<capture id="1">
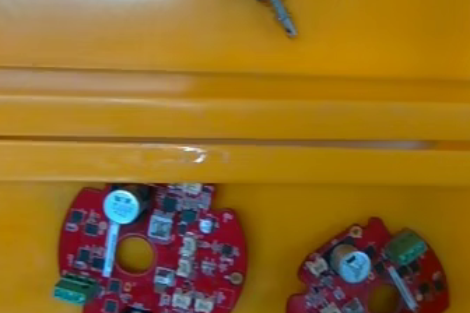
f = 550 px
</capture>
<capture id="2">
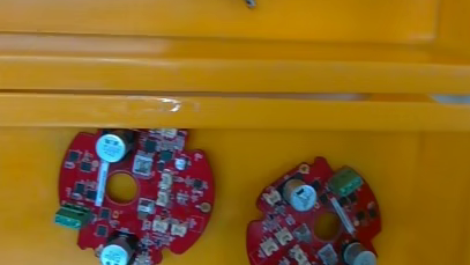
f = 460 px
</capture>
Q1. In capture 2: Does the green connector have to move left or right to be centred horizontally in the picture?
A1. Right.

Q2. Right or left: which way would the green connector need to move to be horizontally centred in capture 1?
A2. Right.

